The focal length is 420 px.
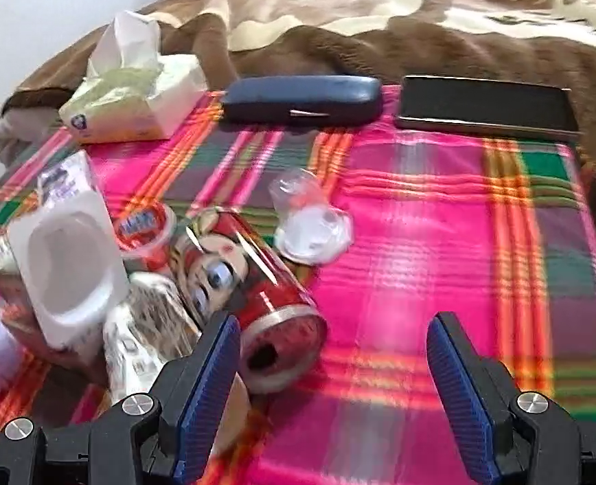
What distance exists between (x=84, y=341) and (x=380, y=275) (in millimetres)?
160

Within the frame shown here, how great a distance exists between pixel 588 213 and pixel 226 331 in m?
0.239

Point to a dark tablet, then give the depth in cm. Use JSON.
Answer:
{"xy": [487, 106], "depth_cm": 30.8}

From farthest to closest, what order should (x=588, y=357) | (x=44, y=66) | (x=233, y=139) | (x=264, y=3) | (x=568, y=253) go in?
(x=264, y=3), (x=44, y=66), (x=233, y=139), (x=568, y=253), (x=588, y=357)

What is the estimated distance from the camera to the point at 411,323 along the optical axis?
202mm

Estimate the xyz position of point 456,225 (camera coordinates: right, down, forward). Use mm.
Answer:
(94, -9, 239)

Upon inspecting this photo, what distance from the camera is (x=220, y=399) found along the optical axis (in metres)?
0.096

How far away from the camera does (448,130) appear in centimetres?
30.6

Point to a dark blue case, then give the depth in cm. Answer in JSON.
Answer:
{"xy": [302, 99], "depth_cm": 33.7}

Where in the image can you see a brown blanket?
[546, 23]

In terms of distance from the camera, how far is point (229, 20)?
72.7cm

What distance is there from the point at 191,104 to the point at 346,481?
0.366 metres

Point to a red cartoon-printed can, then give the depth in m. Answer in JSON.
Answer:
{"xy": [264, 305], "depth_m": 0.165}

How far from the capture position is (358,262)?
23.5cm

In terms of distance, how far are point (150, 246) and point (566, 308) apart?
223mm

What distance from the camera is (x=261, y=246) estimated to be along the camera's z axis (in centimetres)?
19.7

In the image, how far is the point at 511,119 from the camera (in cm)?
29.2

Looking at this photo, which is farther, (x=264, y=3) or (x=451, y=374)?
(x=264, y=3)

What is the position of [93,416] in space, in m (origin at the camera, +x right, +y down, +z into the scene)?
(-0.110, 0.094, 0.194)

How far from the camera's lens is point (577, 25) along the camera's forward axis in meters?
0.558

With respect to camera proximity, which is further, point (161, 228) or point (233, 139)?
point (233, 139)
